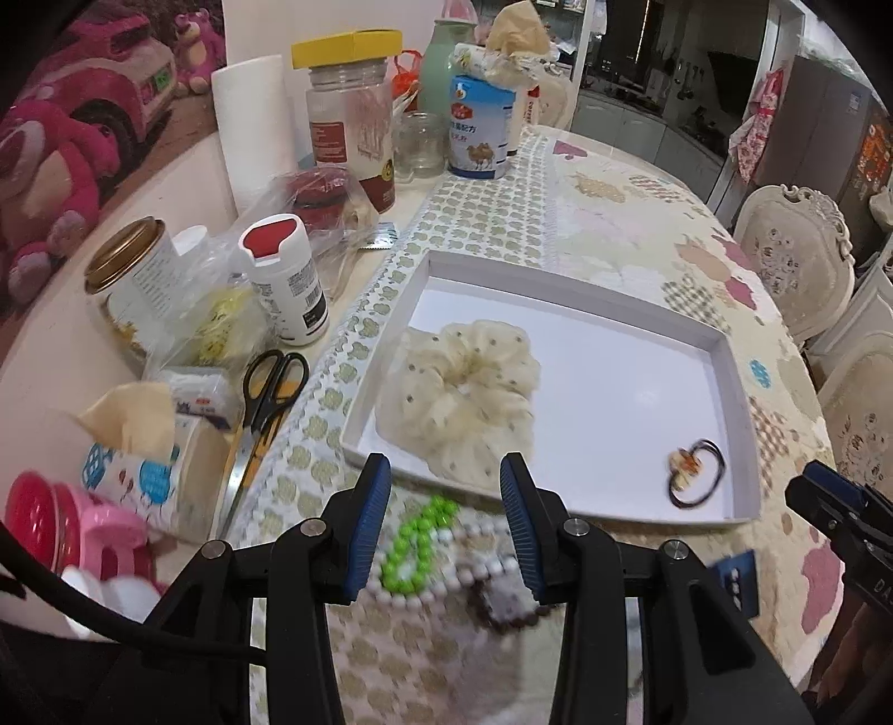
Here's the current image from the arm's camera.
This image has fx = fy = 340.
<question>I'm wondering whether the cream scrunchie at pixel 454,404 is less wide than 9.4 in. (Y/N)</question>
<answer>Y.</answer>
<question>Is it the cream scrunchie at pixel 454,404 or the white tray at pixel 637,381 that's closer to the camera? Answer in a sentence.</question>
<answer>Between the cream scrunchie at pixel 454,404 and the white tray at pixel 637,381, the one that comes first in depth is the cream scrunchie.</answer>
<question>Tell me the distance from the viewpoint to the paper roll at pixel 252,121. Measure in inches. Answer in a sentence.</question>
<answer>Seen from the camera, the paper roll at pixel 252,121 lies at a depth of 9.4 in.</answer>
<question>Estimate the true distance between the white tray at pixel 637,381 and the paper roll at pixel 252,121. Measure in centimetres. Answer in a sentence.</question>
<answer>A string stretched from the white tray at pixel 637,381 to the paper roll at pixel 252,121 would measure 46.0 cm.</answer>
